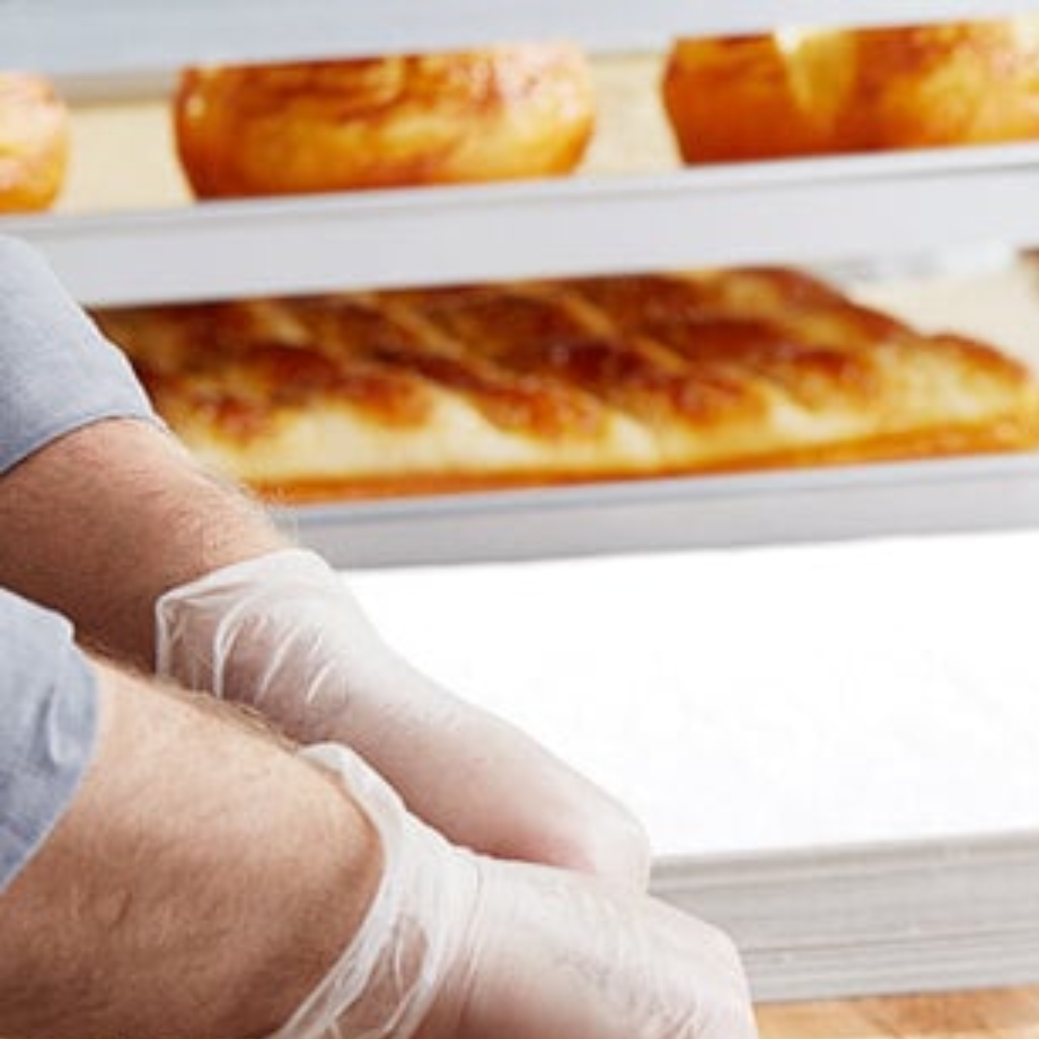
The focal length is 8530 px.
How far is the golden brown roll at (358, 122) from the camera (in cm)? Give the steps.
Edges: (171, 138), (594, 106)
Physical size ≈ 15.3 cm
Apparent size = sqrt((594 - 171)^2 + (138 - 106)^2) = 424 px
Depth = focal length * physical size / apparent size = 8530 * 15.3 / 424 = 307.8 cm
